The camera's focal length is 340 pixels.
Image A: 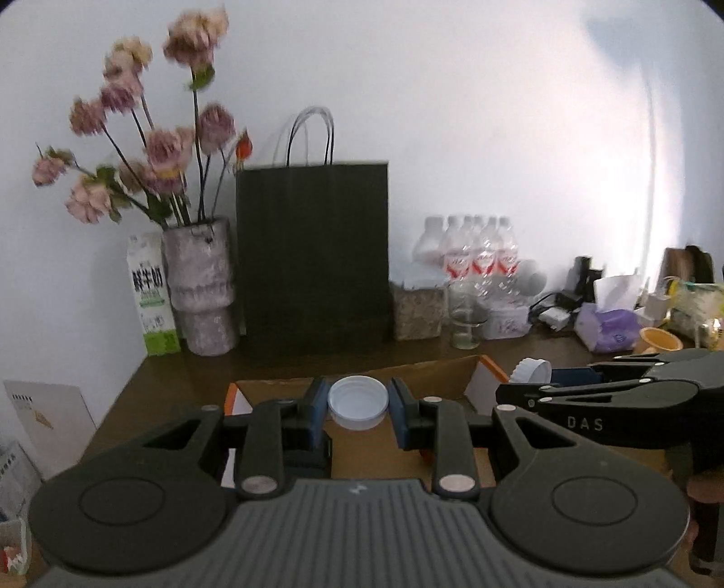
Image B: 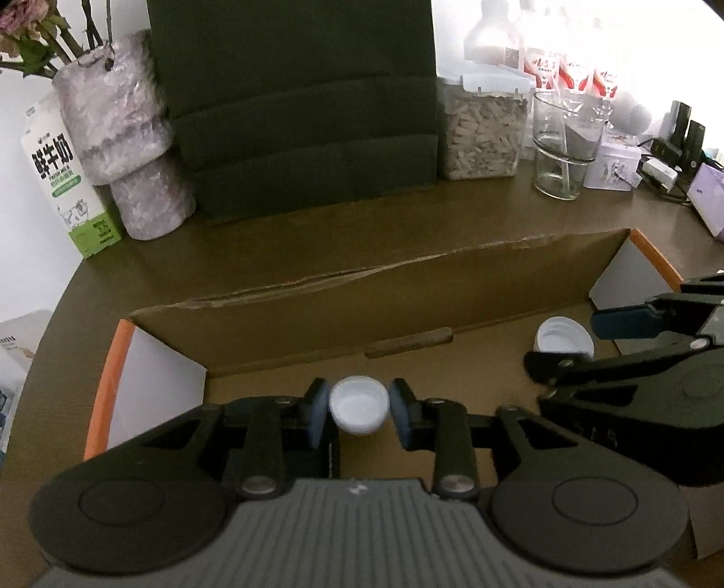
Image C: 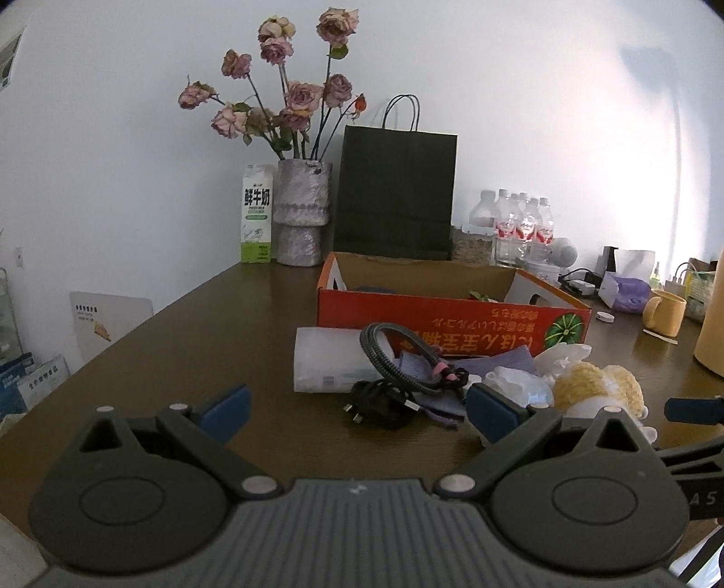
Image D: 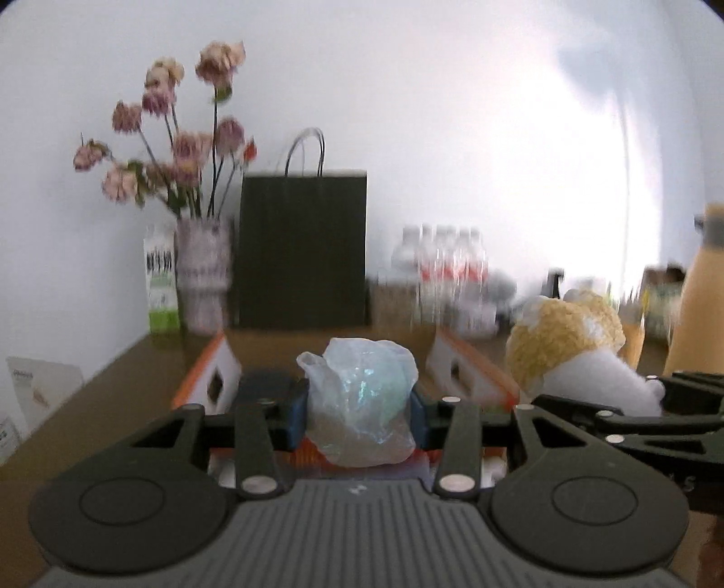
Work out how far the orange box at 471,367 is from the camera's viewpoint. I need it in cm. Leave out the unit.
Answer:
40.0
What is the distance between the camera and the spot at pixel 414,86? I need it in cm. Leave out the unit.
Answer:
69.7
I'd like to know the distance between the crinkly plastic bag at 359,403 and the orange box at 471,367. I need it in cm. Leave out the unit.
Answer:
31.0
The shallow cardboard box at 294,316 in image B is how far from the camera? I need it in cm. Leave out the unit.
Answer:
18.4
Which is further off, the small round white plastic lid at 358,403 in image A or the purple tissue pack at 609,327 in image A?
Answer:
purple tissue pack
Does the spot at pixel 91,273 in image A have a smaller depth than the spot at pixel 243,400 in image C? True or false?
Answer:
false
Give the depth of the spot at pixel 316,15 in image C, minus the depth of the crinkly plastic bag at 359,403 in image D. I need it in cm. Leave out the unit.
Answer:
53.0
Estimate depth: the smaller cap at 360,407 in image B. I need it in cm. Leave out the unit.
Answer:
12.8
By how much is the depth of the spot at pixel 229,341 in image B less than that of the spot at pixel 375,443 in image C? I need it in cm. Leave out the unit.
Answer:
4.0
